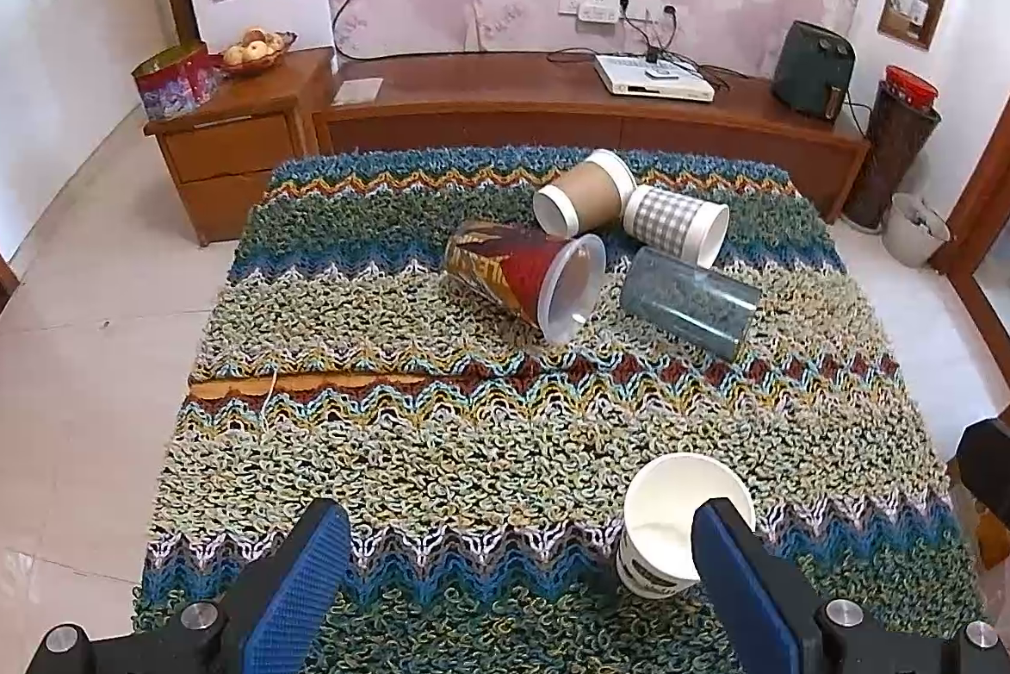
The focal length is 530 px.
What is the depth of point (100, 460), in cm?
101.7
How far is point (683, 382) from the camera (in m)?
0.408
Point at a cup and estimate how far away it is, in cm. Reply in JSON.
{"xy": [540, 277], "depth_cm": 37.7}
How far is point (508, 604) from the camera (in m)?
0.307
